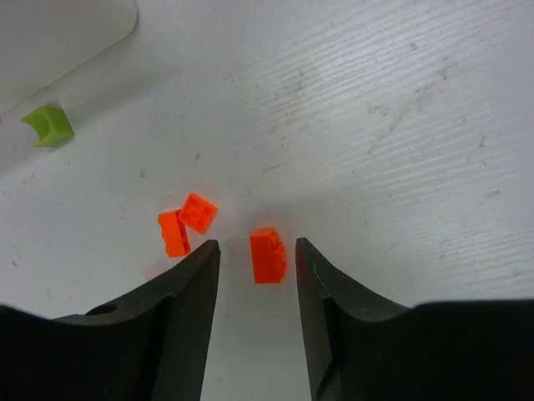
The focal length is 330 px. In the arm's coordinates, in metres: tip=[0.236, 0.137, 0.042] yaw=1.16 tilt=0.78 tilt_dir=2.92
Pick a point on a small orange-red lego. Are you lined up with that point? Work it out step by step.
Small orange-red lego: pixel (269, 265)
Spot straight below the gripper: (260, 242)
Offset right in the image ≈ 0.004 m
Offset up in the image ≈ -0.010 m
Image right, in the arm's axes = (cos(yaw), sin(yaw)) = (cos(1.16), sin(1.16)) = (0.399, 0.917)
Image up, in the arm's axes = (-sin(yaw), cos(yaw)) = (-0.917, 0.399)
Move = offset right · image right + offset up · image up = 0.004 · (0.399, 0.917) + (-0.010) · (-0.917, 0.399) = (0.011, 0.000) m
Target = tip + move = (0.236, 0.137) + (0.011, 0.000) = (0.247, 0.137) m
Distance to move = √(0.011² + 0.000²) = 0.011 m
Lined up (within 0.02 m)? 0.011 < 0.02, so yes
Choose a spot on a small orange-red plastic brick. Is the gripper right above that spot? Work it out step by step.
Small orange-red plastic brick: pixel (197, 213)
Spot straight below the gripper: (260, 242)
Offset right in the image ≈ -0.035 m
Offset up in the image ≈ 0.012 m
Image right, in the arm's axes = (cos(yaw), sin(yaw)) = (cos(1.16), sin(1.16)) = (0.399, 0.917)
Image up, in the arm's axes = (-sin(yaw), cos(yaw)) = (-0.917, 0.399)
Move = offset right · image right + offset up · image up = -0.035 · (0.399, 0.917) + 0.012 · (-0.917, 0.399) = (-0.025, -0.027) m
Target = tip + move = (0.236, 0.137) + (-0.025, -0.027) = (0.211, 0.110) m
Distance to move = √((-0.025)² + (-0.027)²) = 0.037 m
Lined up (within 0.02 m)? 0.037 ≥ 0.02, so no
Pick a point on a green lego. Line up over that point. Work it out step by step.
Green lego: pixel (48, 121)
Spot straight below the gripper: (260, 242)
Offset right in the image ≈ -0.108 m
Offset up in the image ≈ 0.061 m
Image right, in the arm's axes = (cos(yaw), sin(yaw)) = (cos(1.16), sin(1.16)) = (0.399, 0.917)
Image up, in the arm's axes = (-sin(yaw), cos(yaw)) = (-0.917, 0.399)
Move = offset right · image right + offset up · image up = -0.108 · (0.399, 0.917) + 0.061 · (-0.917, 0.399) = (-0.099, -0.075) m
Target = tip + move = (0.236, 0.137) + (-0.099, -0.075) = (0.137, 0.062) m
Distance to move = √((-0.099)² + (-0.075)²) = 0.124 m
Lined up before the move (within 0.02 m)? 0.124 ≥ 0.02, so no
